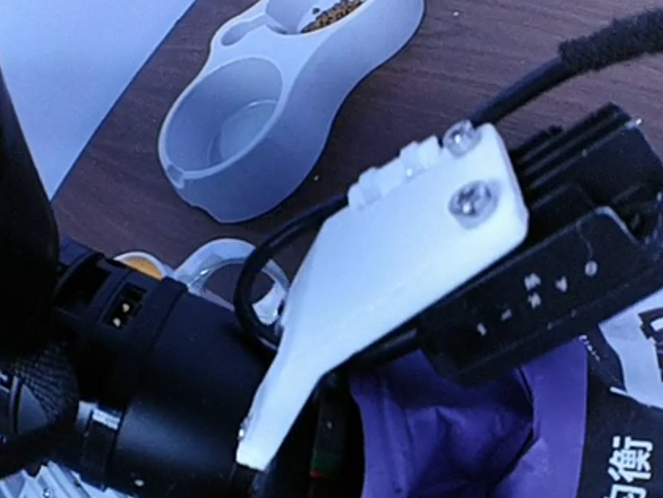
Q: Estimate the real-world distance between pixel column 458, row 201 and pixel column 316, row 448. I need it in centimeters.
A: 5.6 cm
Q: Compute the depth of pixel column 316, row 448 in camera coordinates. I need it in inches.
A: 4.0 in
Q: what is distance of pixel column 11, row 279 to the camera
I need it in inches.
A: 2.8 in
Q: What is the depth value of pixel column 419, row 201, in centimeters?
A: 9.2 cm
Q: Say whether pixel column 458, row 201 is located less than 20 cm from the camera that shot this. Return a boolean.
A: True
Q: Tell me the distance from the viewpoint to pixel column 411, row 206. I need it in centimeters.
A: 9.3 cm
